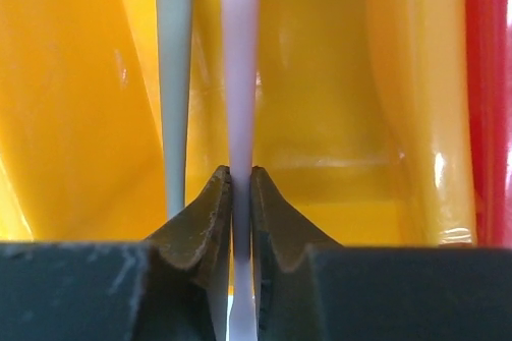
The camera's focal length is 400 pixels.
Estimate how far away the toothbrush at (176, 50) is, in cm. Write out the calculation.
Physical size ≈ 1.1 cm
Edge pixels: (158, 50), (189, 50)
Apparent size = 189 - 158 = 31 px
Depth = focal length * physical size / apparent size = 400 * 1.1 / 31 = 14.2 cm
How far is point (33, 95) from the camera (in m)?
0.114
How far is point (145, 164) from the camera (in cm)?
16.5
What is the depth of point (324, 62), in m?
0.150
